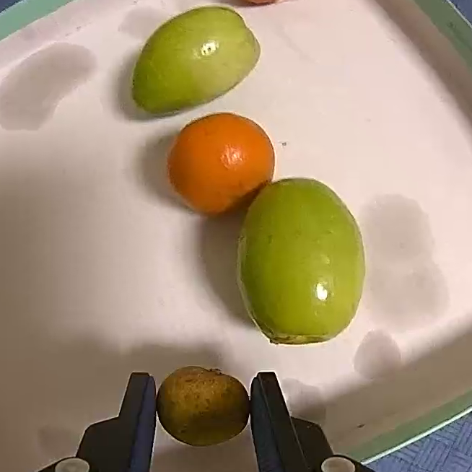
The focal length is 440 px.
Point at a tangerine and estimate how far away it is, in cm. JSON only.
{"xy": [220, 163], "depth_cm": 13.3}
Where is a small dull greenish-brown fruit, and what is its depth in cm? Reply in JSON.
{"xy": [202, 406], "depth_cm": 11.3}
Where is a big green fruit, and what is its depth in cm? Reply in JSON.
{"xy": [302, 262], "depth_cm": 11.5}
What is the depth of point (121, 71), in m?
0.19
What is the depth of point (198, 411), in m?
0.11
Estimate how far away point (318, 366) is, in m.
0.14
